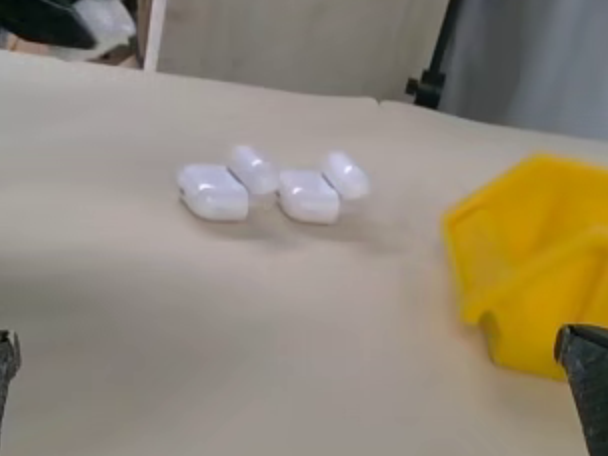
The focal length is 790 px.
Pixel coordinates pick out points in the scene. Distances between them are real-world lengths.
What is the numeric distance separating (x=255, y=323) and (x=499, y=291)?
0.358ft

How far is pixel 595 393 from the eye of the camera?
0.317ft

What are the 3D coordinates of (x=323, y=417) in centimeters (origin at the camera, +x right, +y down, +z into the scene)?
(0.7, 7.3, 30.0)

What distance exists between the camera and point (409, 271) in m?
0.455

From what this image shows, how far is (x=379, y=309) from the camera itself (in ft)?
1.310

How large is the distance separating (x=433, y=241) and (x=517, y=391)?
0.164 m

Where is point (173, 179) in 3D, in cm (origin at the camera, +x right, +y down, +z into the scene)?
(-8.5, -3.1, 50.5)

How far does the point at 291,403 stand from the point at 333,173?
0.722 feet

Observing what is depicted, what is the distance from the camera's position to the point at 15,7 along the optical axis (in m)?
0.347

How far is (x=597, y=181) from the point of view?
45.0 cm

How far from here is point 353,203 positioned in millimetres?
488

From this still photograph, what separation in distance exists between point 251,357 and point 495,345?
11.7cm

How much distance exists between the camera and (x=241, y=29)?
1191mm

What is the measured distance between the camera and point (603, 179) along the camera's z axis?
45.0cm

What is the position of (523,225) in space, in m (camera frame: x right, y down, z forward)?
(0.123, -0.001, 0.456)

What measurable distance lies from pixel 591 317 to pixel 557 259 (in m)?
0.034

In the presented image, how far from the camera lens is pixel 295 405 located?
0.302 m
